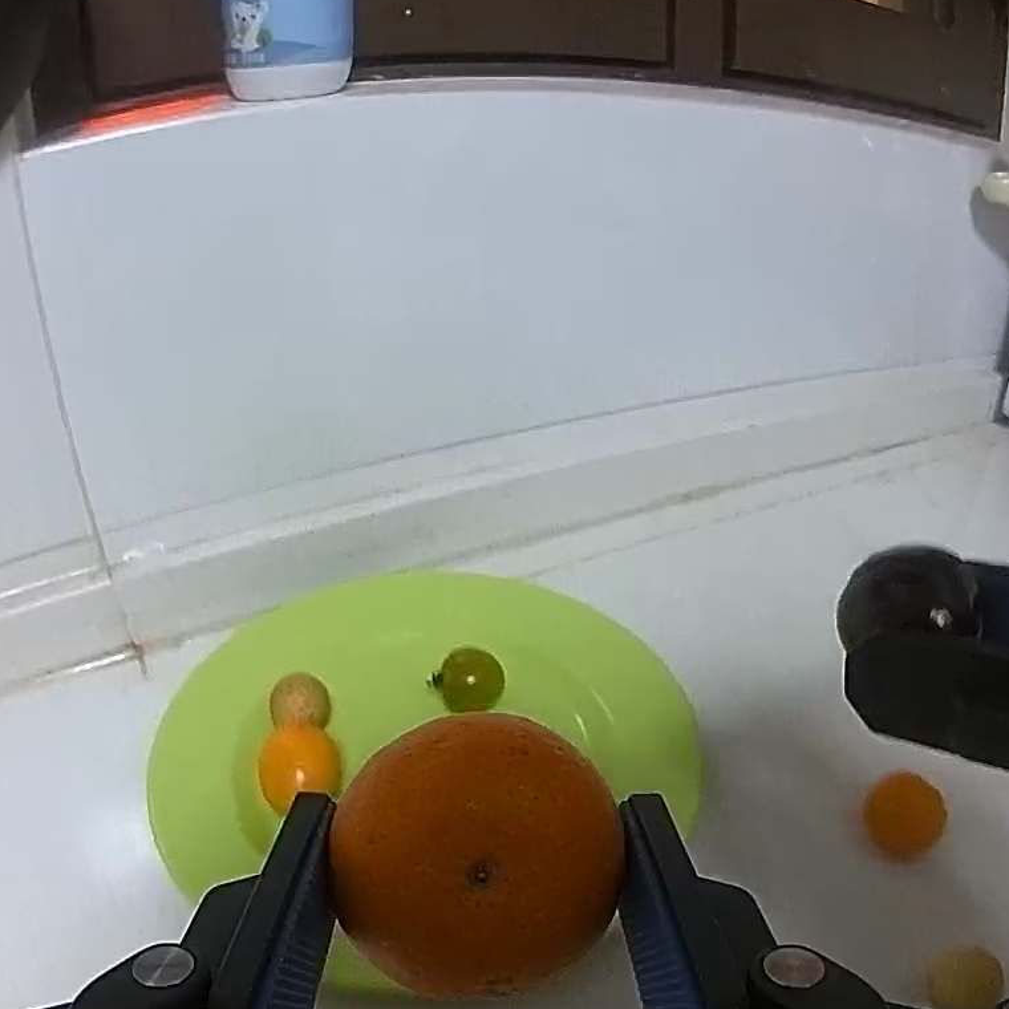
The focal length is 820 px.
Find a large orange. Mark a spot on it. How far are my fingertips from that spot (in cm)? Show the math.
Where the fingertips would meet: pixel (474, 818), depth ≈ 13.1 cm
Large orange: pixel (474, 841), depth ≈ 9.6 cm
Ahead = object depth - fingertip depth = 9.6 - 13.1 = -3.5 cm
Right of the fingertips ≈ 0.0 cm
Down from the fingertips ≈ -0.6 cm
Distance = √(ahead² + right² + down²) = √((-3.5)² + 0.0² + (-0.6)²) = 3.6 cm
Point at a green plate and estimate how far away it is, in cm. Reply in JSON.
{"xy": [379, 636], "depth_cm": 37.8}
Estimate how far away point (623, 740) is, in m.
0.322
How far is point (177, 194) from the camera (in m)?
0.293
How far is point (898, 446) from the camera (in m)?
0.567
